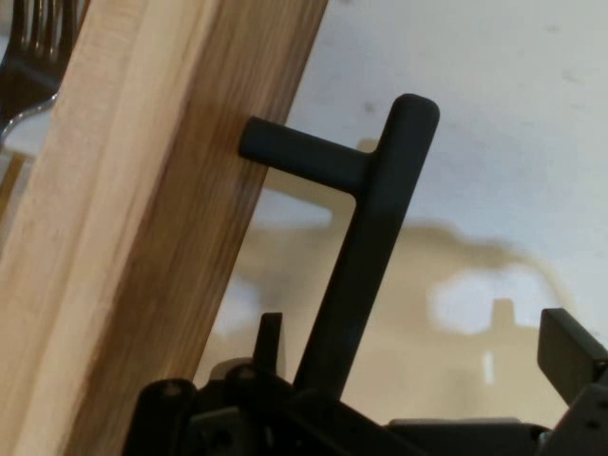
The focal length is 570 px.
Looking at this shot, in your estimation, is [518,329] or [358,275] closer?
[358,275]

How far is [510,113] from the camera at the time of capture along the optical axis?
0.24m

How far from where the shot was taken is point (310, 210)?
24.5 centimetres

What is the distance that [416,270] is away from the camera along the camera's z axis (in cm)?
23.7

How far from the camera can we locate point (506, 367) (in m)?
0.23

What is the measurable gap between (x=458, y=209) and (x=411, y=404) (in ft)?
0.27

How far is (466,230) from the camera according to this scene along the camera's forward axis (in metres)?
0.24

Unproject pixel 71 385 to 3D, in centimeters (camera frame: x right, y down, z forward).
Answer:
(-5.4, 3.7, 13.6)

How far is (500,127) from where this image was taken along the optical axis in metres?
0.24

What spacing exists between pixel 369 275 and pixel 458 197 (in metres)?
0.08

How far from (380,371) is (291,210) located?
0.08m

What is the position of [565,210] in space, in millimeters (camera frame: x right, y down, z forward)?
(104, -7, 232)

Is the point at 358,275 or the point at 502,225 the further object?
the point at 502,225

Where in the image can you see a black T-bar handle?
[381,203]

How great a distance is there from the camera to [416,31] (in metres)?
0.25

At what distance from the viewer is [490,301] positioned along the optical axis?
0.763 feet

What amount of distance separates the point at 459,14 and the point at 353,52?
0.05 metres
